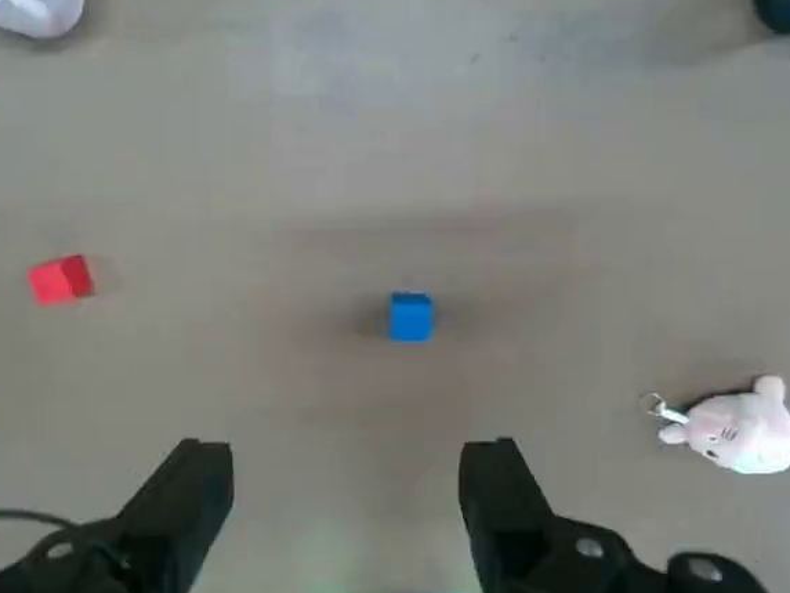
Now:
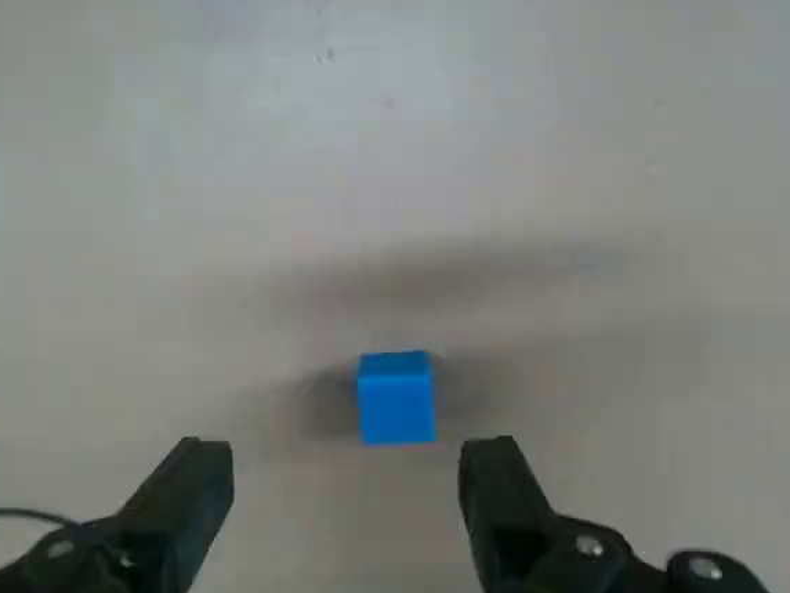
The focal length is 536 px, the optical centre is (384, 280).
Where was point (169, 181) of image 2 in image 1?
[301, 188]
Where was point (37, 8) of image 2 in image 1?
[243, 87]
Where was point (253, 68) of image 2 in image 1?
[356, 133]
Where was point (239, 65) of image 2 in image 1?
[349, 130]
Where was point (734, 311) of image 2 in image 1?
[598, 292]
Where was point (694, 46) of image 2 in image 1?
[592, 149]
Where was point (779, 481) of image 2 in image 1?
[613, 387]
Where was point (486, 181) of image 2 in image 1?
[473, 207]
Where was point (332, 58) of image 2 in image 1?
[399, 133]
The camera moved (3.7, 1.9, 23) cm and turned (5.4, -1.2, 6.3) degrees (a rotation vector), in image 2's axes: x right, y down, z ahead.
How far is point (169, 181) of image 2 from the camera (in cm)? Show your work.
Same point in image 1: (301, 188)
Lens distortion: small
Corrected for the turn = (301, 188) rotated by (-5.4, 1.2, -6.3) degrees = (307, 248)
Disparity in x = 307 - 169 = 138 px
Pixels from centre = 307 - 384 = -77 px
Depth = (focal length × move right - pixels from centre × move ahead) / disparity = (536 × 3.7 - (-77) × 23) / 138 = (1983.2 - (-1771)) / 138 = 3754.2 / 138 = 27.2 cm
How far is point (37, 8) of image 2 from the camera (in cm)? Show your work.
Same point in image 1: (243, 87)
Lens distortion: small
Corrected for the turn = (243, 87) rotated by (-5.4, 1.2, -6.3) degrees = (242, 158)
Disparity in x = 242 - 37 = 205 px
Pixels from centre = 242 - 384 = -142 px
Depth = (focal length × move right - pixels from centre × move ahead) / disparity = (536 × 3.7 - (-142) × 23) / 205 = (1983.2 - (-3266)) / 205 = 5249.2 / 205 = 25.6 cm
